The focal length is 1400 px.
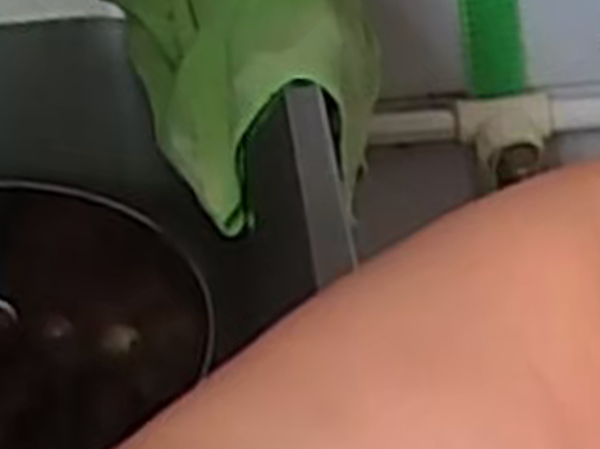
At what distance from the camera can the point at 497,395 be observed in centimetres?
32.7

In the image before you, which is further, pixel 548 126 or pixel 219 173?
pixel 548 126

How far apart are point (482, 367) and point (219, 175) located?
0.995 ft

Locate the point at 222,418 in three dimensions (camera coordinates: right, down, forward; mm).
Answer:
(-18, 44, 318)

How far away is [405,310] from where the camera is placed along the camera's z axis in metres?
0.339

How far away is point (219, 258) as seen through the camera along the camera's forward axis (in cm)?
64.1

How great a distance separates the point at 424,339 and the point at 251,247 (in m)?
0.307

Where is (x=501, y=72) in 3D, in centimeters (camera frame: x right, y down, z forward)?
(12.9, -9.8, 90.2)

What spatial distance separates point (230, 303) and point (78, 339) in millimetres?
78

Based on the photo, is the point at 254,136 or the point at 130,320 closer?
the point at 254,136

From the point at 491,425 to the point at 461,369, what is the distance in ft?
0.050

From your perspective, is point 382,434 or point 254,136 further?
point 254,136

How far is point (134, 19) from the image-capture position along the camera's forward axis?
0.663 metres

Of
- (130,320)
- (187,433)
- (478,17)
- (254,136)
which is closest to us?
(187,433)

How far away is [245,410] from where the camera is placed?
0.320 meters

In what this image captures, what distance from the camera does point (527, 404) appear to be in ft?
1.074

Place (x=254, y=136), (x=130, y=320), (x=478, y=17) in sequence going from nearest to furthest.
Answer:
(x=254, y=136) → (x=130, y=320) → (x=478, y=17)

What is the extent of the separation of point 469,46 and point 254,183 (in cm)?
31.2

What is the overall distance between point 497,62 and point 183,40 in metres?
0.309

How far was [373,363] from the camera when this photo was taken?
329 millimetres

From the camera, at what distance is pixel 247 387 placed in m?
0.326

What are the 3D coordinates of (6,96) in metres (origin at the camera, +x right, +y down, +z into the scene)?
(-0.144, -0.063, 0.691)

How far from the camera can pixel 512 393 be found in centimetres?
32.8
